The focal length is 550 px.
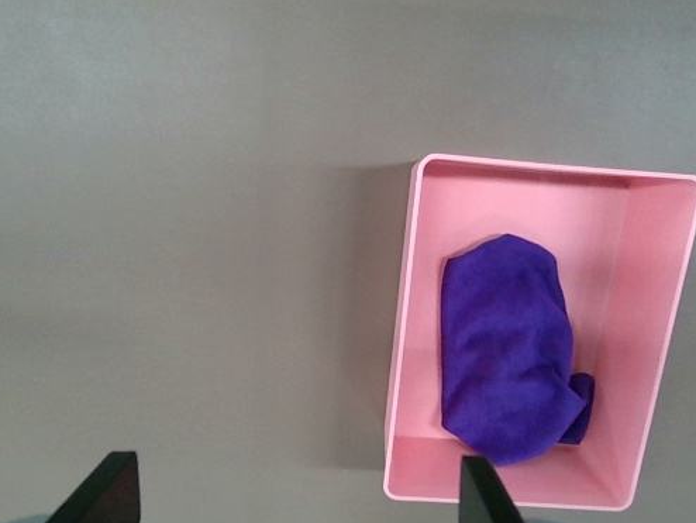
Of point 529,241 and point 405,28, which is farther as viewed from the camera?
point 529,241

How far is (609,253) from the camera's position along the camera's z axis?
1.841 feet

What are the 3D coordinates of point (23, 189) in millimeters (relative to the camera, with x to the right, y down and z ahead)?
(-321, -71, 532)

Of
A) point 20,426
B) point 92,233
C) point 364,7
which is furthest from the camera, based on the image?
point 20,426

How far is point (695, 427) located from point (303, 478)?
445 mm

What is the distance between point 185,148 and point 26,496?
43.9 centimetres

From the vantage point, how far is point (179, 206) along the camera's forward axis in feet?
1.769

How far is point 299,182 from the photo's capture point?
538 millimetres

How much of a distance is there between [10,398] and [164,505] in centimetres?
20.6

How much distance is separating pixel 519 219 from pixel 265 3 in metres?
0.319

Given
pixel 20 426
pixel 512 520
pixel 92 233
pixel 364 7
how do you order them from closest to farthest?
pixel 512 520 < pixel 364 7 < pixel 92 233 < pixel 20 426

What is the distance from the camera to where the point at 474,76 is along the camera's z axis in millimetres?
520

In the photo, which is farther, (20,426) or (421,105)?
(20,426)

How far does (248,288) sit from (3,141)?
0.903 feet

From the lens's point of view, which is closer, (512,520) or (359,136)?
(512,520)

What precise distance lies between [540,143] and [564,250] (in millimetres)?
112

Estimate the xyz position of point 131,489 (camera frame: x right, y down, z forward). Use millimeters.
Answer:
(-58, 62, 145)

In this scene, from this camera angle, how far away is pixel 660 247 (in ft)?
1.610

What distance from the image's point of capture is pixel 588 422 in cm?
58.8

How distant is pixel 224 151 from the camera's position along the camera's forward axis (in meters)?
0.529

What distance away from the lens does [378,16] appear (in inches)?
19.93

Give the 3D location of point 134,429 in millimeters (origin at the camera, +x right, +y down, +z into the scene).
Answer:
(-235, 185, 592)

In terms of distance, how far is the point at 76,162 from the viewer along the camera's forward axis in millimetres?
527
